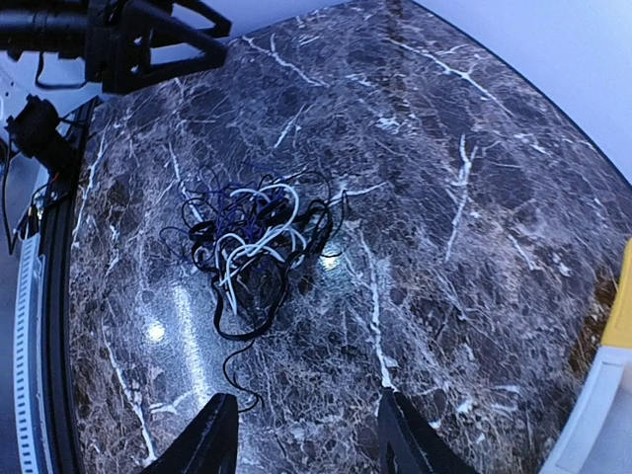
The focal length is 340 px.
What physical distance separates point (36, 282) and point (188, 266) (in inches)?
10.56

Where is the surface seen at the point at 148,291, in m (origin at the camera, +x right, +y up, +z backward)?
(-0.172, -0.059, -0.339)

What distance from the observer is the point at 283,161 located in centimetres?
39.1

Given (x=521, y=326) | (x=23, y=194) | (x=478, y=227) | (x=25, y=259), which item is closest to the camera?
(x=521, y=326)

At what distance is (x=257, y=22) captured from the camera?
24.41 inches

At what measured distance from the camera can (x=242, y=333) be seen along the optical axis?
29.8 cm

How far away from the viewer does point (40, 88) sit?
1.784 feet

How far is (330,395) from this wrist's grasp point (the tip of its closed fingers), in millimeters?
182

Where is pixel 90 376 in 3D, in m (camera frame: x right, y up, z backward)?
(-0.239, -0.153, -0.299)

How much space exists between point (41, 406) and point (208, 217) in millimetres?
319

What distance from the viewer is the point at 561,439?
0.174m

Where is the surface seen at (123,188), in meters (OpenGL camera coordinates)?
(-0.260, 0.071, -0.431)

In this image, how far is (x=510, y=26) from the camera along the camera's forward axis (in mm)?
391

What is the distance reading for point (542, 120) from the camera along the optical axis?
352 mm

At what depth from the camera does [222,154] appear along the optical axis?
1.375ft

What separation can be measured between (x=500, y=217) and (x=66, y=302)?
1.691 feet

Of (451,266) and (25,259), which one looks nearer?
(451,266)

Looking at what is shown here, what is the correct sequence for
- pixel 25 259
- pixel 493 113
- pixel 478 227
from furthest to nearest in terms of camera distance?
pixel 25 259 > pixel 493 113 > pixel 478 227

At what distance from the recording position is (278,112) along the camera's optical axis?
439 mm

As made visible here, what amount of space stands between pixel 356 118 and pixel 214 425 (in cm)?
39.2

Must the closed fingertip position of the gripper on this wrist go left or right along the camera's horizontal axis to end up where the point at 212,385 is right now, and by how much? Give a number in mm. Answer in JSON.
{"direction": "left", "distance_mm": 85}

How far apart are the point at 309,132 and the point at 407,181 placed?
0.140 metres

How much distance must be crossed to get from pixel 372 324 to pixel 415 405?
0.079 meters

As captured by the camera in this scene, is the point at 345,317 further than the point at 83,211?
No

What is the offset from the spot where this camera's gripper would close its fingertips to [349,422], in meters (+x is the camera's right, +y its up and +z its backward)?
(0.034, -0.096, -0.150)

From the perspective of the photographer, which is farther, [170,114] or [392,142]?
[170,114]

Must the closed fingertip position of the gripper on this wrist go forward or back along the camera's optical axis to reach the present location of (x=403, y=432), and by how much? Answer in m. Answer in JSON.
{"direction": "back", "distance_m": 0.018}
